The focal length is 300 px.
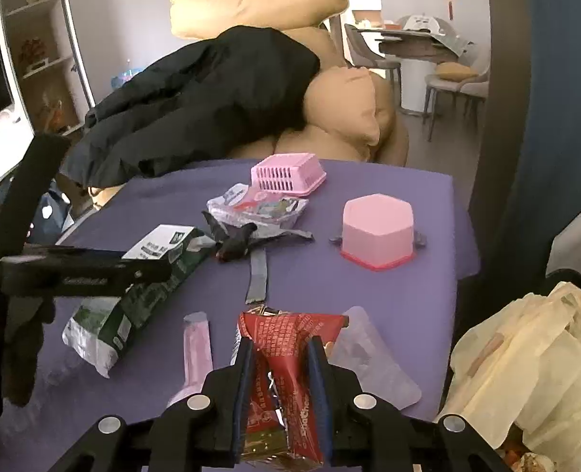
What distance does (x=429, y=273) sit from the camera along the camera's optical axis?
21.5 cm

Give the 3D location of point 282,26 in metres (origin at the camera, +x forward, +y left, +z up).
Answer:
(0.821, 0.020, 0.718)

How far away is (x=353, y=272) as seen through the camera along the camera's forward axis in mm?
230

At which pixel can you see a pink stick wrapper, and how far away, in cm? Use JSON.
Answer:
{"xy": [198, 348], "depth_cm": 18.7}

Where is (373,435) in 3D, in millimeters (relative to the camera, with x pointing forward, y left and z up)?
(56, -20, -46)

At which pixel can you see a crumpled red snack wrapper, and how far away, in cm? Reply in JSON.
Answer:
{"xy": [284, 382], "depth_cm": 10.0}

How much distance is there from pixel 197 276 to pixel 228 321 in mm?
67

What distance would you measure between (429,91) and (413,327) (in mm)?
2432

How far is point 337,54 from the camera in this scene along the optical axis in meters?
0.826

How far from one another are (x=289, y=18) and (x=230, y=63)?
1.248 ft

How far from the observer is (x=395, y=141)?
0.523 m

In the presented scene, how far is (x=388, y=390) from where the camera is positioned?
14.5 cm

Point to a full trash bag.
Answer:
(542,358)

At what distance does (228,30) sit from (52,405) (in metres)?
0.954

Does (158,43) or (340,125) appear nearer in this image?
(340,125)

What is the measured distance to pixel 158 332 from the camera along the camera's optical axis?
206mm

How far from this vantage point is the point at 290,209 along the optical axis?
300 mm

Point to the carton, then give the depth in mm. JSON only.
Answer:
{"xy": [136, 305], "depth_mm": 205}

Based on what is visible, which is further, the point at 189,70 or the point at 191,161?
the point at 189,70

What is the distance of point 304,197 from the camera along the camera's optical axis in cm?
33.8

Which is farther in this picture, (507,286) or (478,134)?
(478,134)
